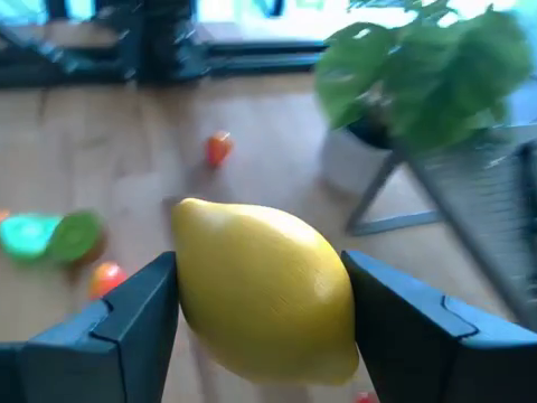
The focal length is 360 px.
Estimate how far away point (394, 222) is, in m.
0.417
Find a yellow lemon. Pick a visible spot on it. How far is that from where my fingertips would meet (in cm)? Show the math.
Where the fingertips would meet: at (267, 263), depth ≈ 10.9 cm
Yellow lemon: at (263, 279), depth ≈ 8.3 cm
Forward = object depth - fingertip depth = 8.3 - 10.9 = -2.6 cm
Right of the fingertips ≈ -0.3 cm
Down from the fingertips ≈ -0.1 cm
Straight-line distance = sqrt(forward^2 + right^2 + down^2) = sqrt((-2.6)^2 + (-0.3)^2 + (-0.1)^2) = 2.6 cm
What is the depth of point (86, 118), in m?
0.465
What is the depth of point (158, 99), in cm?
50.6
